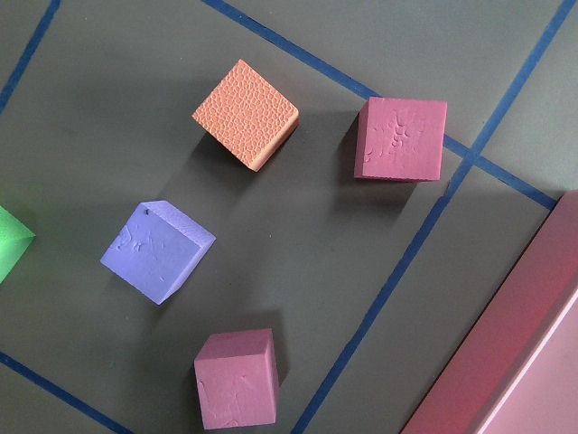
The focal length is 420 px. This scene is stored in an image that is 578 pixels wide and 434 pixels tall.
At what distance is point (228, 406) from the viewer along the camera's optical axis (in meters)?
0.339

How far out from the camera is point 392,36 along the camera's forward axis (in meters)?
0.375

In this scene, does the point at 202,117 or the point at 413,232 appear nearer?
the point at 202,117

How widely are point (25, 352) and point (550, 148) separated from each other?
1.733 ft

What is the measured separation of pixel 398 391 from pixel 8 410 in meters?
0.380

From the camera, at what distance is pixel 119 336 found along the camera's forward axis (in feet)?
1.310

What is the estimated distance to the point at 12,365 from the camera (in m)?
0.405

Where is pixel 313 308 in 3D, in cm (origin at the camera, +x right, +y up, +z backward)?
(2.2, -8.7, -39.1)

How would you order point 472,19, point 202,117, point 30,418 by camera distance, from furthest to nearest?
point 30,418, point 472,19, point 202,117

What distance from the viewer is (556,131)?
37.4 centimetres

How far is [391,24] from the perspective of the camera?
1.228ft

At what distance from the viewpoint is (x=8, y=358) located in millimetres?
405

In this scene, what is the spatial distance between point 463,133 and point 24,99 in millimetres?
407

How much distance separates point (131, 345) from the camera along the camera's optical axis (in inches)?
15.73

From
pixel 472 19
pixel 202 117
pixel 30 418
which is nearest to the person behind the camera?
pixel 202 117

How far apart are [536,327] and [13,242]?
17.01 inches

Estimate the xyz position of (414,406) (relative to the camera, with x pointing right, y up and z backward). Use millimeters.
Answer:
(117, -180, -393)

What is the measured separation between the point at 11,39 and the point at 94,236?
0.199m

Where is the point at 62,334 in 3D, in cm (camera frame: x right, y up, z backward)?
(-21.9, -11.4, -40.1)

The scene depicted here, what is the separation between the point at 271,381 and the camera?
34.0 cm

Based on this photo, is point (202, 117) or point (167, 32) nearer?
point (202, 117)

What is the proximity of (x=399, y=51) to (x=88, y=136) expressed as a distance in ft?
0.971
